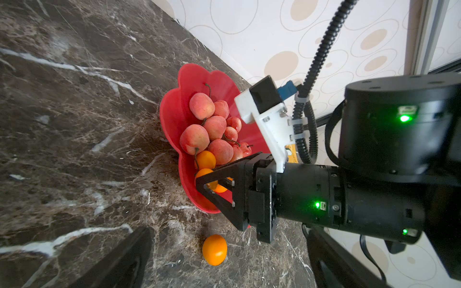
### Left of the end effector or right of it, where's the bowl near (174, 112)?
left

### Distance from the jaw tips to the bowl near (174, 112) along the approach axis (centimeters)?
About 15.4 cm along the axis.

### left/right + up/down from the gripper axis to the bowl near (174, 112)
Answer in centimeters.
Move 7.3 cm left and 2.4 cm up.

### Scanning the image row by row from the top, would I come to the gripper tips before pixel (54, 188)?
No.

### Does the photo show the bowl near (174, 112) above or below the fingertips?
In the photo, the bowl near (174, 112) is above the fingertips.

